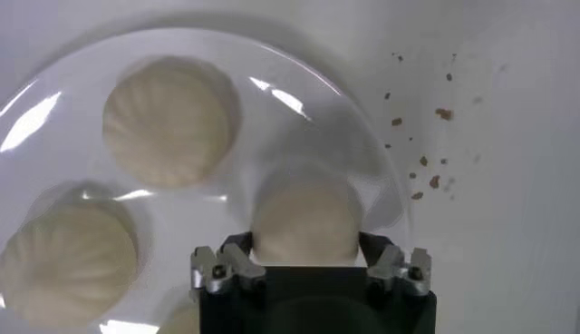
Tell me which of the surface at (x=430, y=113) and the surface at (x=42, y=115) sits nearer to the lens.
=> surface at (x=42, y=115)
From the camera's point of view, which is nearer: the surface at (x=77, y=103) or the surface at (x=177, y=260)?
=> surface at (x=77, y=103)
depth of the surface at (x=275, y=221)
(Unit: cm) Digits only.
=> 23.1
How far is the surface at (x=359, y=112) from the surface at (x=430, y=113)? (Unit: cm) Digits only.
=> 7.3
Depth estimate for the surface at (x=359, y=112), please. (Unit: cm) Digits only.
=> 21.2
